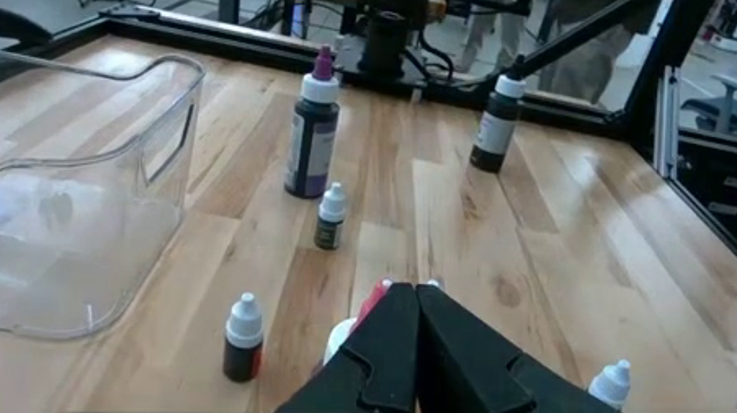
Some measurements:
true width of the small bottle at x=316, y=111: 34mm
the small bottle at x=316, y=111 span: 118mm
depth order the white cap at x=244, y=328 vs the small bottle at x=316, y=111 - farther: the small bottle
